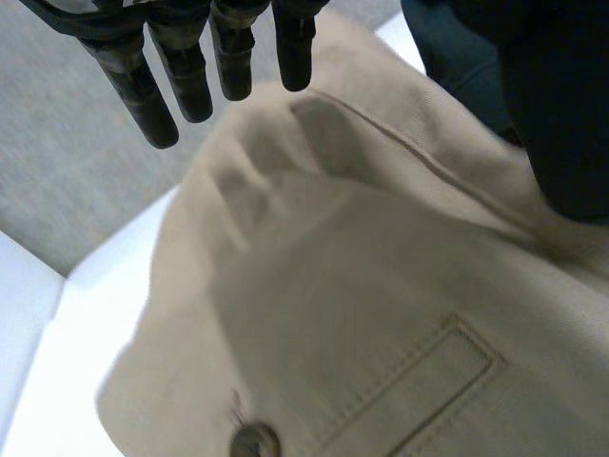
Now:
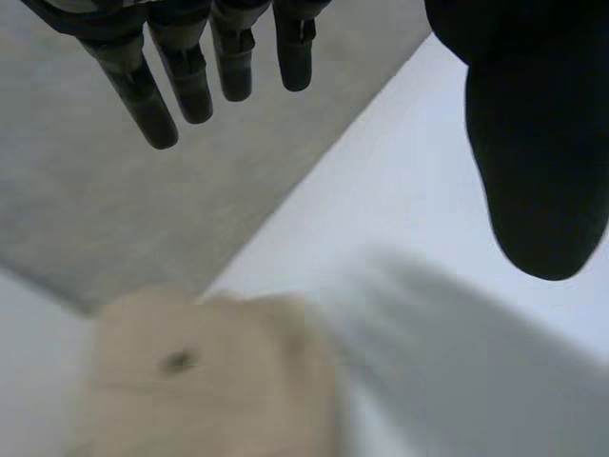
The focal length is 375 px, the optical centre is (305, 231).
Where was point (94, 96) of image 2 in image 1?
out of view
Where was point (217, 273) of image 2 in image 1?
[137, 209]
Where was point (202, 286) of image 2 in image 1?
[119, 218]
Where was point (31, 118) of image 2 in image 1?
out of view
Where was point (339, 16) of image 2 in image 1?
out of view
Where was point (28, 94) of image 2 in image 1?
out of view
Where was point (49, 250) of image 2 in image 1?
out of view
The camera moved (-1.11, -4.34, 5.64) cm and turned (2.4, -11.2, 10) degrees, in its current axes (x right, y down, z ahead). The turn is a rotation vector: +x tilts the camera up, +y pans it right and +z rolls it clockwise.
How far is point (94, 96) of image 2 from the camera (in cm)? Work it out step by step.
Match in image 1: out of view, so can't triangulate
Estimated depth ≈ 53.7 cm
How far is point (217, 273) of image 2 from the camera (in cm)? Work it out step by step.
Match in image 1: (137, 209)
Lens distortion: small
Corrected for the turn = (137, 209) rotated by (-2.4, 11.2, -10) degrees = (219, 247)
Parallax in y = 247 - 273 = -26 px
Pixels from centre = 247 - 231 = 16 px
Depth = (focal length × move down - pixels from centre × move ahead) / parallax = (375 × (-4.34) - 16 × 5.64) / (-26) = (-1627.5 - 90.24) / (-26) = -1717.74 / (-26) = 66.1 cm
